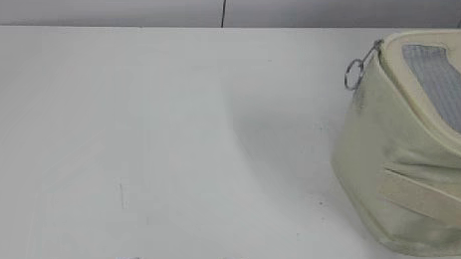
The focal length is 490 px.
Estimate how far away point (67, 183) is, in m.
0.488
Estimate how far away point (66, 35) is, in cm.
69.9
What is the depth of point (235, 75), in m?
0.633
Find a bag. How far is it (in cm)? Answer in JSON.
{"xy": [408, 187], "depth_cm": 38.8}
